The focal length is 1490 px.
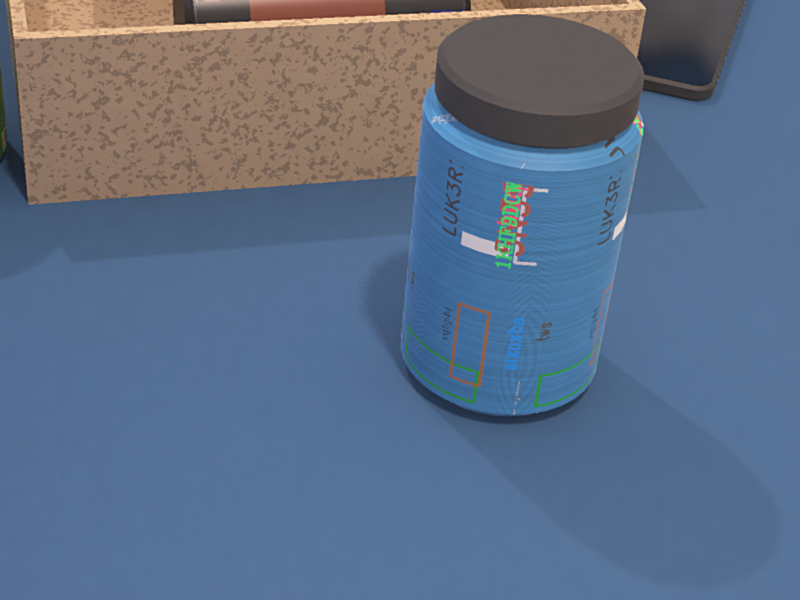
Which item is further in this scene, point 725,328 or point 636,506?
point 725,328

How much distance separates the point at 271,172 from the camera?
2.073 feet

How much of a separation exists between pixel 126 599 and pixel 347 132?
9.86 inches

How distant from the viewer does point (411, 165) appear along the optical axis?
64.8 cm

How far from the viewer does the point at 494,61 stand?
1.549 ft

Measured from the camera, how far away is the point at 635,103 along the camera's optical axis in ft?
1.537

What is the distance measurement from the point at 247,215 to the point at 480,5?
23.4cm

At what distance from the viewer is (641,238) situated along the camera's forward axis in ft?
2.051

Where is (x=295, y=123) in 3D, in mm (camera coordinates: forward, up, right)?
(620, 73, -43)

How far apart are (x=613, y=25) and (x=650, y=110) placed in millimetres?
93

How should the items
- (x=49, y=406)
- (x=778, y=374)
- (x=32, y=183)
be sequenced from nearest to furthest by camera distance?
(x=49, y=406), (x=778, y=374), (x=32, y=183)

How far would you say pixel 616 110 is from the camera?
459mm

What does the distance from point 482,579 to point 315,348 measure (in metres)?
0.124

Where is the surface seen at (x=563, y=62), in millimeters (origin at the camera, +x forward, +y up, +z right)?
(475, 76, 52)

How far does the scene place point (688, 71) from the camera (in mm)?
733

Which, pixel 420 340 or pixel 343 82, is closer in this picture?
pixel 420 340

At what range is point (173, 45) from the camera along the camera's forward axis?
585 millimetres
